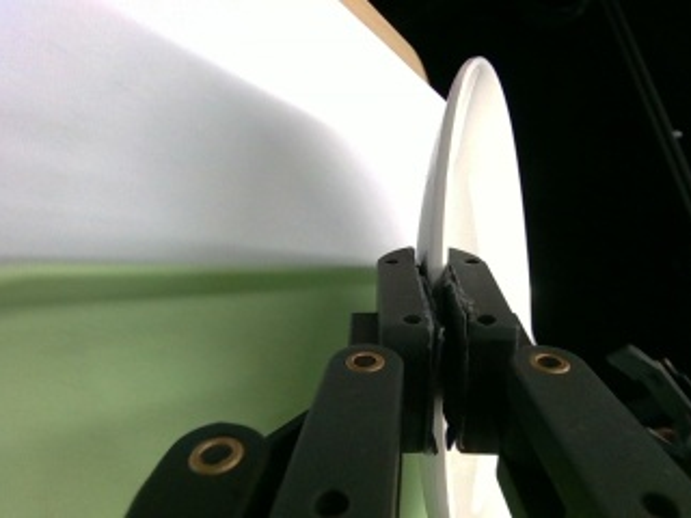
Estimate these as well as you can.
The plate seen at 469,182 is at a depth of 0.218 m.
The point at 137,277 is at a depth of 0.139 m.
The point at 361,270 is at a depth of 0.245 m.
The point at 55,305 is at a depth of 0.125 m.
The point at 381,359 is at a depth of 0.072 m.
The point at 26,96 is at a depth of 0.145 m.
